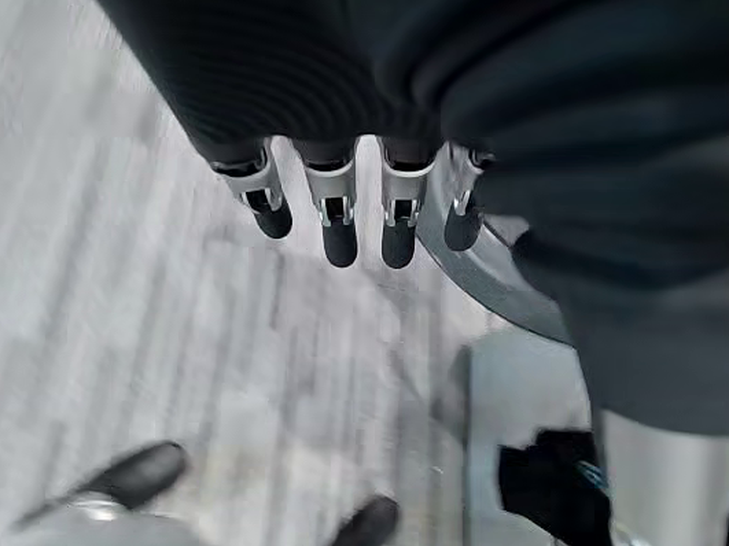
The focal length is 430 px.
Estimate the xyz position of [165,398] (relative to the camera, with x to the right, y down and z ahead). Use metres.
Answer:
(-0.247, 0.157, 0.532)

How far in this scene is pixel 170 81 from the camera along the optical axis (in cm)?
7.0

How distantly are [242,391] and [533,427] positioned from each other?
14.89 inches

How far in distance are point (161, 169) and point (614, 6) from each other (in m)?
0.67

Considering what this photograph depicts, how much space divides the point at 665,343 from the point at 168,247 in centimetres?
61.7

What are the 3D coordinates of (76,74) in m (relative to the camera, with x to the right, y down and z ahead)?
(-0.391, -0.267, 0.629)

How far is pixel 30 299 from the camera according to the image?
52.2 centimetres

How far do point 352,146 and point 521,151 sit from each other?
7.2 centimetres

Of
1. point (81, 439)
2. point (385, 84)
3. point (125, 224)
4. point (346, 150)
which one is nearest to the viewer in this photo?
point (385, 84)

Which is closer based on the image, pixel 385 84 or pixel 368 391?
pixel 385 84

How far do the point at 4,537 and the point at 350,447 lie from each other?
1.277ft

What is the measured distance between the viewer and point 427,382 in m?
0.67

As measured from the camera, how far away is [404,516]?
0.58 m

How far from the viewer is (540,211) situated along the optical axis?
0.212 feet

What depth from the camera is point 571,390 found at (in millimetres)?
460

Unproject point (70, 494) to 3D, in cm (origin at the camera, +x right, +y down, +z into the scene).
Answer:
(-32.0, 24.3, 46.0)

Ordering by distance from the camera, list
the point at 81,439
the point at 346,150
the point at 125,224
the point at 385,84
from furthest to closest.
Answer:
1. the point at 125,224
2. the point at 81,439
3. the point at 346,150
4. the point at 385,84

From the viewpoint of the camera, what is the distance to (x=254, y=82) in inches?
2.75

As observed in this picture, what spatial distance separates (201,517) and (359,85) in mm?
573

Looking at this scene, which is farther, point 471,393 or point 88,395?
point 471,393

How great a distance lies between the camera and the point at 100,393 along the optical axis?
511mm

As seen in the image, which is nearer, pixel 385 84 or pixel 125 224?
pixel 385 84

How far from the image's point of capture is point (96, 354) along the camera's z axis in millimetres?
524
